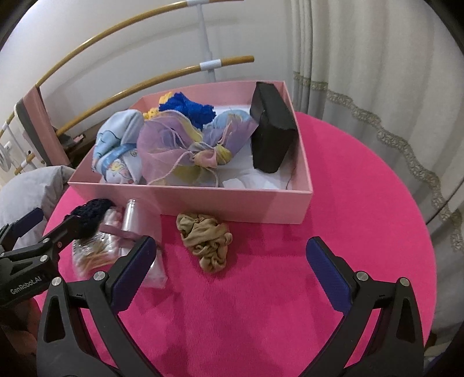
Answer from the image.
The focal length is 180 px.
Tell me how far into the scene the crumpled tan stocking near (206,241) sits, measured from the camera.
About 13.6 centimetres.
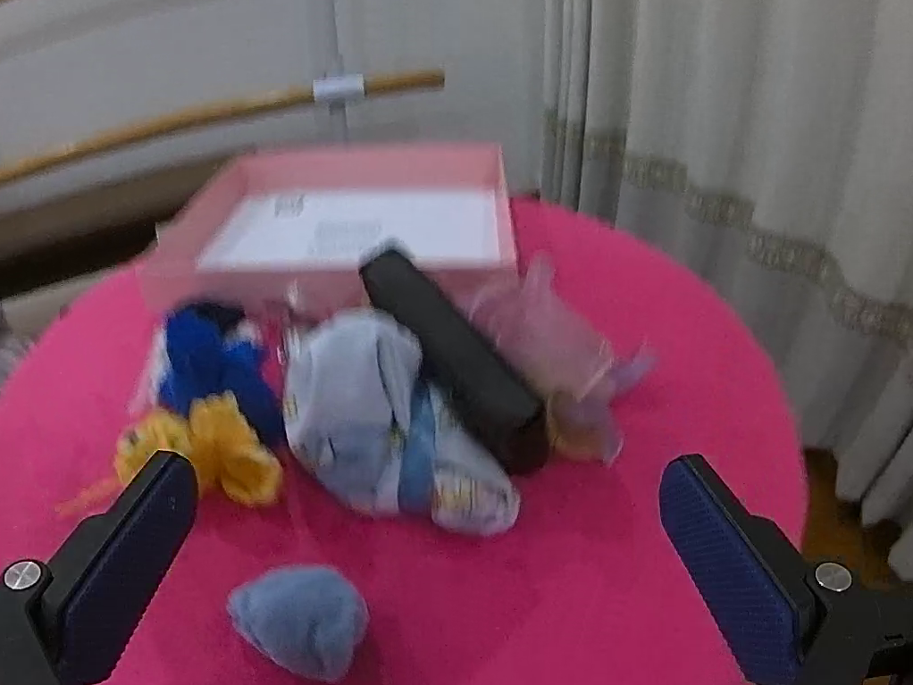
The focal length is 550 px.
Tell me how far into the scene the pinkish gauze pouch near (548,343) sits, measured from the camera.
About 27.4 centimetres.
